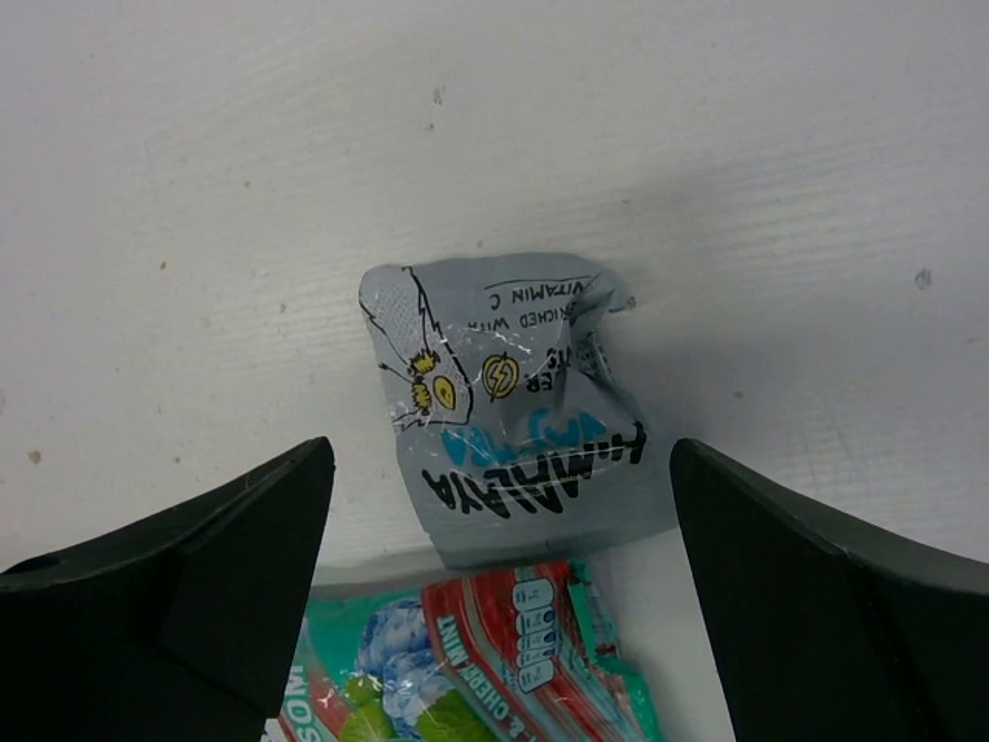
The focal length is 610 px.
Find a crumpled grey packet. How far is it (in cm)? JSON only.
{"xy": [502, 408], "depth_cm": 17.4}
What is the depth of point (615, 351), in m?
0.179
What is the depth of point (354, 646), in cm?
18.5
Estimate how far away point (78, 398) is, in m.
0.236
